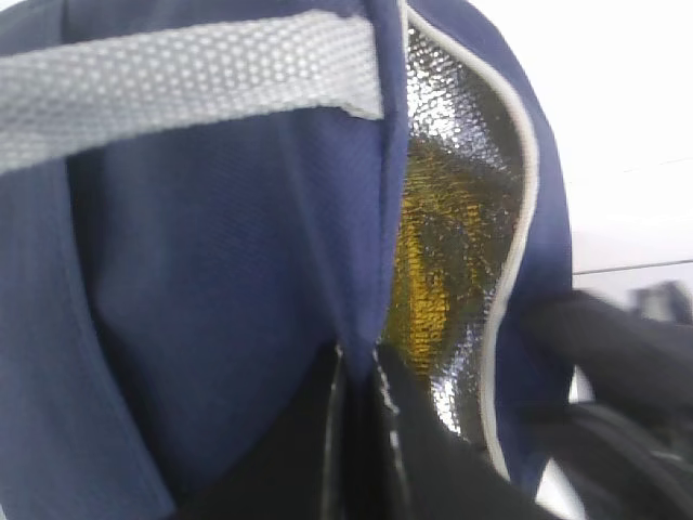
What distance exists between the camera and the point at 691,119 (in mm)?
743

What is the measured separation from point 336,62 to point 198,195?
39 mm

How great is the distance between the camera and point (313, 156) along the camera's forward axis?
100mm

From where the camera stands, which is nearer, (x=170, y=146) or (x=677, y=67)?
(x=170, y=146)

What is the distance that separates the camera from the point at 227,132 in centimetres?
10.6

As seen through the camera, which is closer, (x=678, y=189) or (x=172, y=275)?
(x=172, y=275)

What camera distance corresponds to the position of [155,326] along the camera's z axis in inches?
4.61

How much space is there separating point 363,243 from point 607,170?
874 mm

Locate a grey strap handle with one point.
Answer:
[185,82]

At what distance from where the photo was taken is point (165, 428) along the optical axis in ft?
0.403

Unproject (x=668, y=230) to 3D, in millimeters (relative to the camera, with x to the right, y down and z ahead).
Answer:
(571, -22, 952)

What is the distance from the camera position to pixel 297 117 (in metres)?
0.100

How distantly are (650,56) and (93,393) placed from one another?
2.487 ft

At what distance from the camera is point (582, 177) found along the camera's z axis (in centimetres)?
88.8

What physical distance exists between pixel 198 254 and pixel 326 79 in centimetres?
4.5

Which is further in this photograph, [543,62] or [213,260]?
[543,62]

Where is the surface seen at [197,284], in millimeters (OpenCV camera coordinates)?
(-32, 9, 113)

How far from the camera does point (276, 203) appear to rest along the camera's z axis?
106 millimetres
